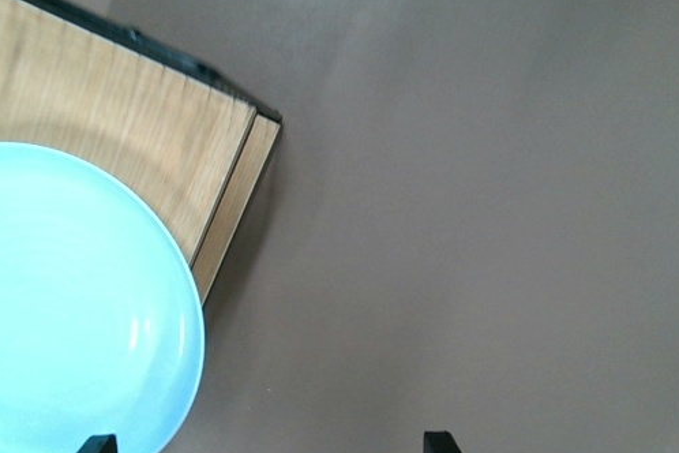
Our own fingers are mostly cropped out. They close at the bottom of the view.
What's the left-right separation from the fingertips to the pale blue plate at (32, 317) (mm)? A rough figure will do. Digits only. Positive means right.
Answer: -131
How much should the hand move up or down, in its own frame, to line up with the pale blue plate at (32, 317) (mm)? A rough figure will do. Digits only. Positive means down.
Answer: -12
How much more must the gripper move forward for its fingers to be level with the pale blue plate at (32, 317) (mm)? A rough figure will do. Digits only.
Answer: 114
